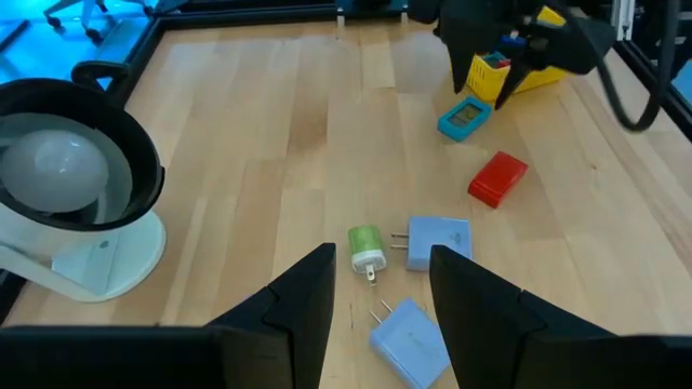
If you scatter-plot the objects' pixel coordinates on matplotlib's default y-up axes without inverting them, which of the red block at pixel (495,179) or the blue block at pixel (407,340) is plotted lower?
The red block
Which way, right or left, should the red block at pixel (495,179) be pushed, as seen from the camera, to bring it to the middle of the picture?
Left
